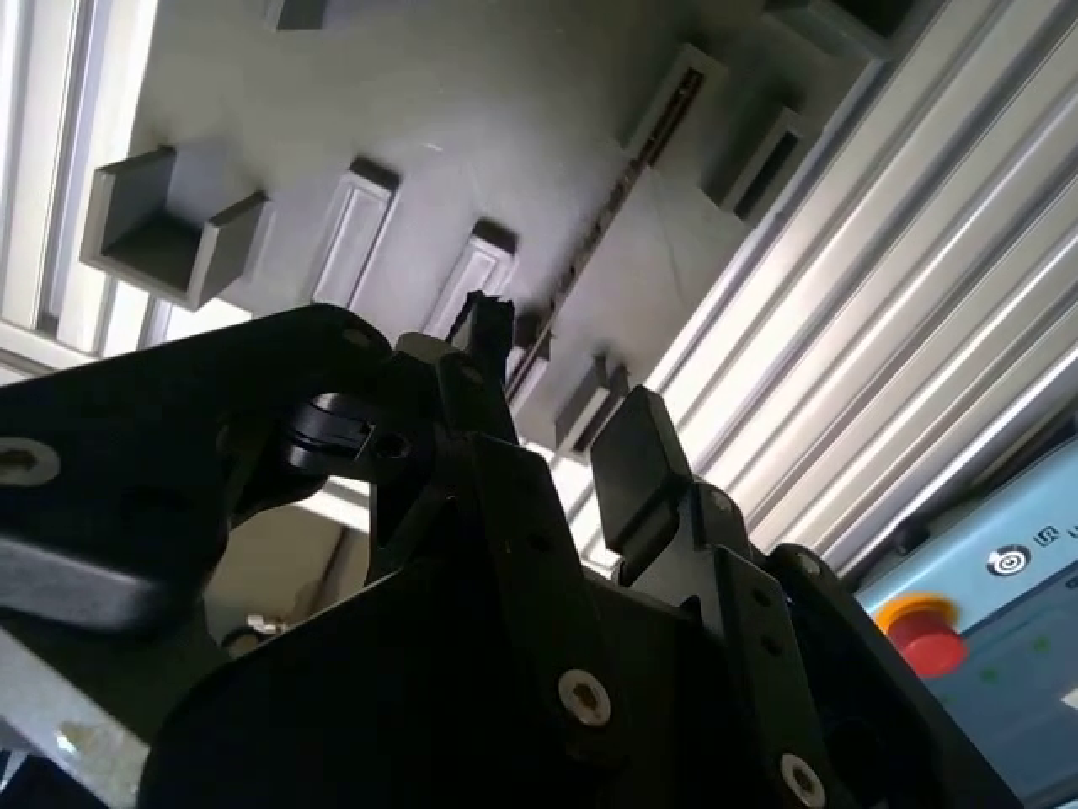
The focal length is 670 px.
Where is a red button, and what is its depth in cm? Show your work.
Position in the image: (933, 649)
Edges: (907, 615), (950, 671)
Size in the image = √((950 − 907)² + (671 − 615)²) = 71 px
Real size ≈ 2.9 cm
Depth = focal length × real size / size in the image = 670 × 2.9 / 71 = 27.4 cm
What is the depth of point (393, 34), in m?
0.210
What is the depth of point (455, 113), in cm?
22.2
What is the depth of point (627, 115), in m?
0.222
